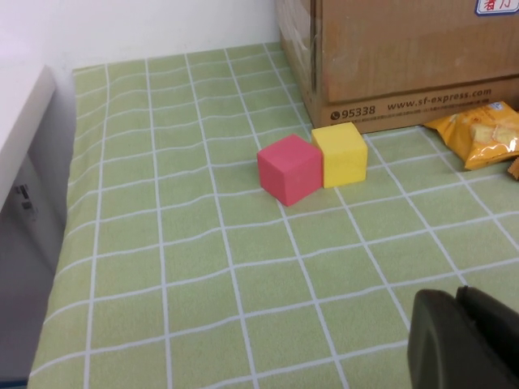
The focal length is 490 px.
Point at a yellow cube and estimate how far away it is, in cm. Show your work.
Pixel: (340, 153)
Edges: (336, 125), (348, 184)
Apparent span = √((348 − 336)² + (184 − 125)²) = 60 px
Physical span ≈ 5.0 cm
Depth = focal length × physical span ÷ apparent span = 490 × 5.0 ÷ 60 = 40.8 cm
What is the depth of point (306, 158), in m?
0.382
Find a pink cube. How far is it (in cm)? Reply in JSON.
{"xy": [289, 168], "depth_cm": 37.5}
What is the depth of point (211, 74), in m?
0.583
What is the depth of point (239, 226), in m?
0.382
